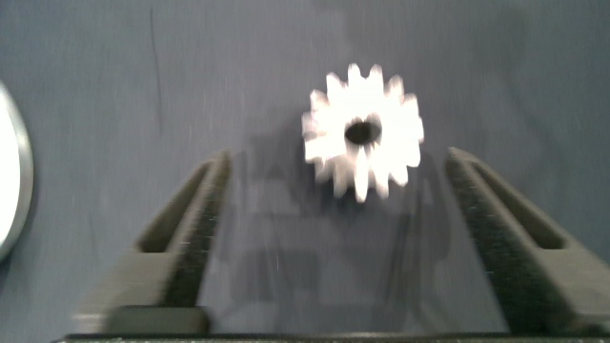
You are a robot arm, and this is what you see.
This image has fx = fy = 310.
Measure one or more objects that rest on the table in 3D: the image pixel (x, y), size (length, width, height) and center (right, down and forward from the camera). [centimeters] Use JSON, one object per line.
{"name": "white plastic gear", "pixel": [392, 86], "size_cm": [5.8, 5.2, 2.6], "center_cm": [2.6, -1.8, 14.2]}

